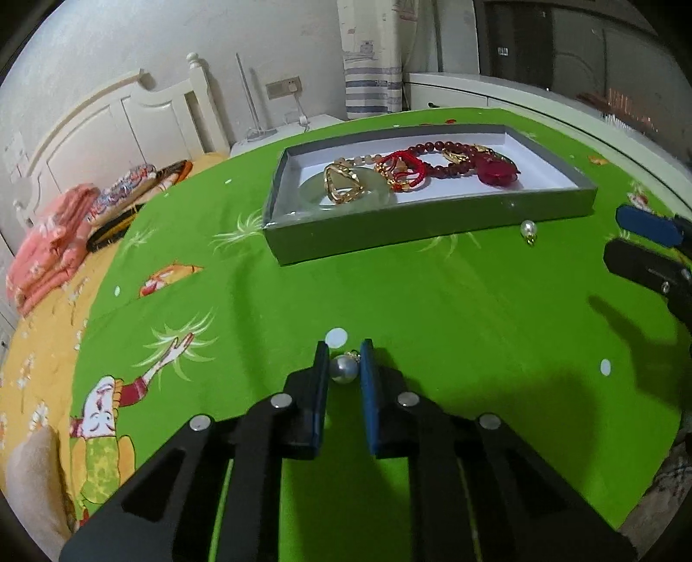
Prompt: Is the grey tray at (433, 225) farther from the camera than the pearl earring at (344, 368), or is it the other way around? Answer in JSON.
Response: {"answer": "grey tray"}

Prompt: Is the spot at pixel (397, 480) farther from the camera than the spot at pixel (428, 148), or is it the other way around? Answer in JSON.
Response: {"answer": "spot at pixel (428, 148)"}

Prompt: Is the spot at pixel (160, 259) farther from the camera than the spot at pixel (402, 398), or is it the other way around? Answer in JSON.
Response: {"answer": "spot at pixel (160, 259)"}

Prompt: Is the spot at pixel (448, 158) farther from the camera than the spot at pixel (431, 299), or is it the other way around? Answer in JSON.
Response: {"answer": "spot at pixel (448, 158)"}

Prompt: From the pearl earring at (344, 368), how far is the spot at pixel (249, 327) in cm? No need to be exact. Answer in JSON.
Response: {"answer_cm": 7}

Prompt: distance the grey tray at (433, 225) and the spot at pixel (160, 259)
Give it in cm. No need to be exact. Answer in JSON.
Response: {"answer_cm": 26}

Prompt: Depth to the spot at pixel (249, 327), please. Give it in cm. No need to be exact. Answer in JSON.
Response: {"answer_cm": 15}

